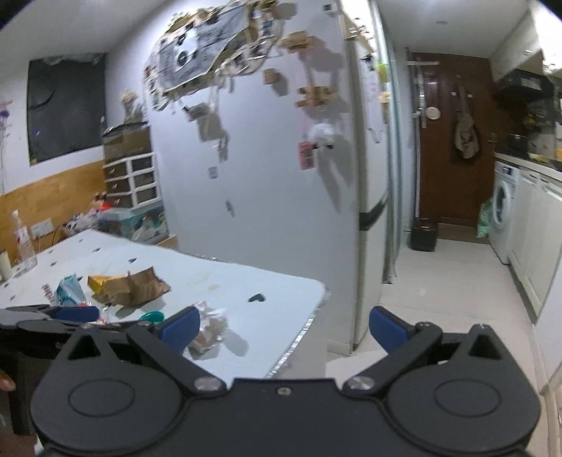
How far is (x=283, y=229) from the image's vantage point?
1.101m

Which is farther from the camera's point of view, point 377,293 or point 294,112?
point 377,293

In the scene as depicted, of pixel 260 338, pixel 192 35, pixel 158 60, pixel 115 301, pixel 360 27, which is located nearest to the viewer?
pixel 260 338

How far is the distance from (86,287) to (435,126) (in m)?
3.017

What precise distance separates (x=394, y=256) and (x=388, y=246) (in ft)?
0.782

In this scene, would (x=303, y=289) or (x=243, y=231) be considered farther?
(x=243, y=231)

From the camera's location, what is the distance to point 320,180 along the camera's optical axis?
93.8 centimetres

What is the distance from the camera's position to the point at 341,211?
0.948 metres

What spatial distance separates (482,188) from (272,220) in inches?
98.07

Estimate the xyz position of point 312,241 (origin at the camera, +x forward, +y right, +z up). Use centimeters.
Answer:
(105.6, 10.1, 0.7)

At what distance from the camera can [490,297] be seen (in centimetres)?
137.1

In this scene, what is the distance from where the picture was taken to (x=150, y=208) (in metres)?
1.379

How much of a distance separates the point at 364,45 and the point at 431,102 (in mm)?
1994

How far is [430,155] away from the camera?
2386 mm

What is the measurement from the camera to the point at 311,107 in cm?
84.0

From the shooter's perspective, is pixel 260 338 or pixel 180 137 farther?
pixel 180 137

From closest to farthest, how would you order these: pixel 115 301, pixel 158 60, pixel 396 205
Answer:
pixel 115 301 < pixel 158 60 < pixel 396 205

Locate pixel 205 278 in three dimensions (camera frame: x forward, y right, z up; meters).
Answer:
(0.501, -0.163, -0.070)

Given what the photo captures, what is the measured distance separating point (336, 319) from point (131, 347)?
1.153m

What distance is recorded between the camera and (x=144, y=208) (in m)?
1.341

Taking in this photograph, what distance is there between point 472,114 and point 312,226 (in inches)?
96.57

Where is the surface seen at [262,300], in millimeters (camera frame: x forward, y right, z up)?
(420, -40, -92)

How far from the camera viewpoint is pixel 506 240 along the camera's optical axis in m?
1.649
